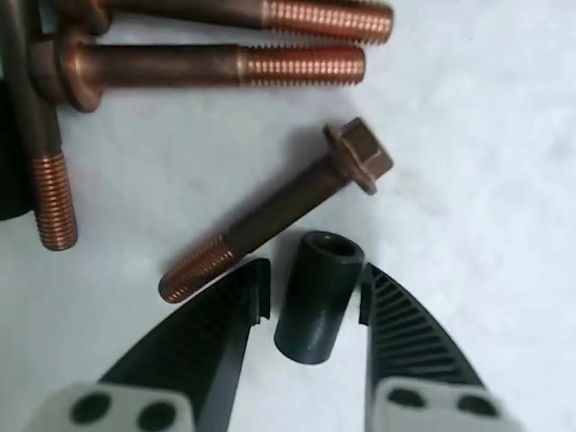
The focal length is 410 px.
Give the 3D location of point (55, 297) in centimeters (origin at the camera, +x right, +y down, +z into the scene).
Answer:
(-7.9, 3.0, 14.1)

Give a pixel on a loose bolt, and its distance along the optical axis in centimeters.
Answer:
[280, 211], 11.6 centimeters

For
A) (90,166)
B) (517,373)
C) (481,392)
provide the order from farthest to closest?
(517,373) > (90,166) > (481,392)

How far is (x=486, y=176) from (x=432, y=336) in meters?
0.050

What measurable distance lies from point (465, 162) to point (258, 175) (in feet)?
0.194

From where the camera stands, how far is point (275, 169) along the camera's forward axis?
121 millimetres

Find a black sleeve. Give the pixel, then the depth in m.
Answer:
(319, 298), 0.119 m

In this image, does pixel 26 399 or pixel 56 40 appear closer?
pixel 56 40

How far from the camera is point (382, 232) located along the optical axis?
4.99 inches

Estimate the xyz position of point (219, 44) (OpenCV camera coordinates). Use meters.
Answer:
(-0.017, -0.042, 0.103)

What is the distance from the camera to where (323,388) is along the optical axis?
0.154m

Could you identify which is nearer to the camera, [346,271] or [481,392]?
[481,392]

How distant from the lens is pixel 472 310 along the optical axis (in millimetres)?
138

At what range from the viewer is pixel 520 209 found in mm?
123

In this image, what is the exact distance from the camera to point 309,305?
12.1cm

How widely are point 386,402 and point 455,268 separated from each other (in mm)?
71

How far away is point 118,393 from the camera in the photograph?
75mm

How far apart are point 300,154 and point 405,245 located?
4.4 cm

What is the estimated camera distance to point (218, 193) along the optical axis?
0.124 m
